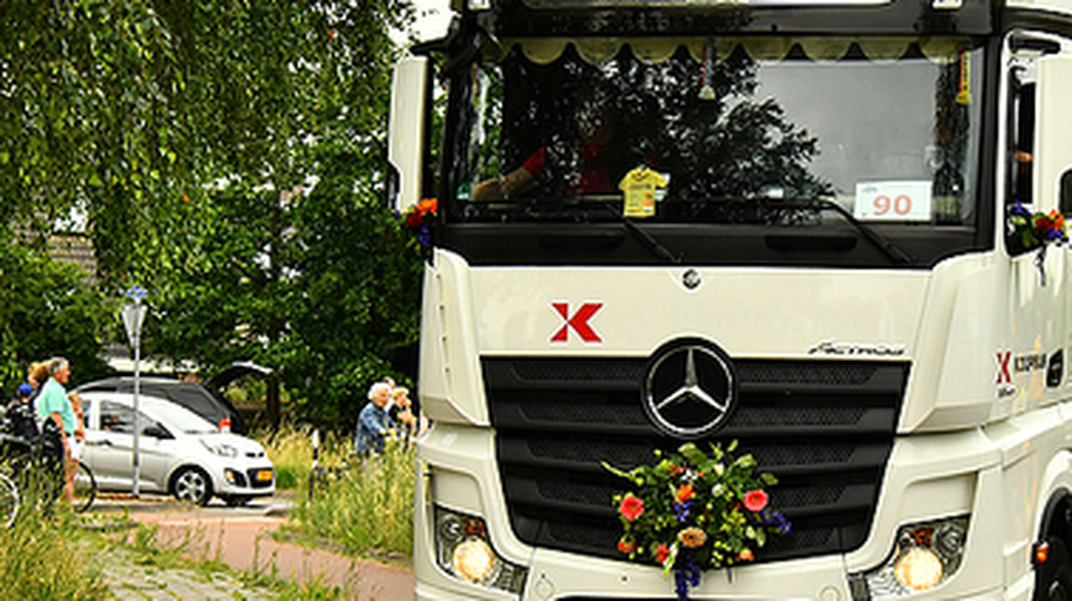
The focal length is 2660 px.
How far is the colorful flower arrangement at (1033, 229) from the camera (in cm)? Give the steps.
Edges: (1005, 229), (1068, 229)
Physical span ≈ 24.8 cm
Apparent span = 1068 − 1005 = 63 px
Depth = focal length × physical span / apparent span = 2660 × 24.8 / 63 = 1047.1 cm
